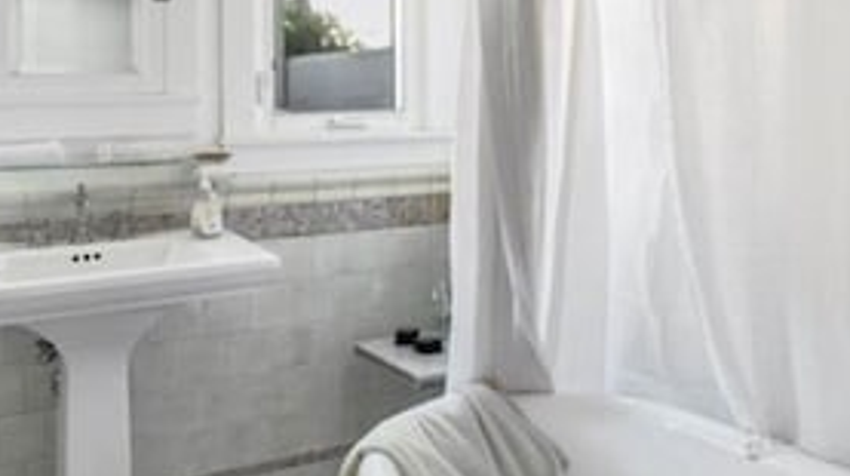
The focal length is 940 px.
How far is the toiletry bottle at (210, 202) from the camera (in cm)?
280.6
